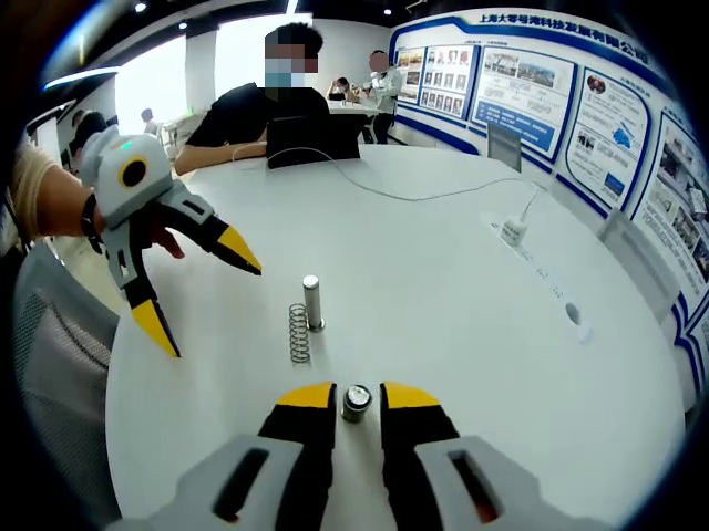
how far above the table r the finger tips The drop is 48 mm.
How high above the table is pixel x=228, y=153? It's 22 mm up.
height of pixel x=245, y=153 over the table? Its height is 16 mm.
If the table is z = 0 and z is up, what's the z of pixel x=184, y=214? It's 94 mm up.
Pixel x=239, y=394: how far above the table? It's 0 mm up.
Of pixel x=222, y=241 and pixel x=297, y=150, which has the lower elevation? It's pixel x=297, y=150.
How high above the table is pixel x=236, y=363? It's 0 mm up.
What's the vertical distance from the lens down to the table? The camera is at 179 mm.
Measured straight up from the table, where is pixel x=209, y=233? It's 75 mm up.
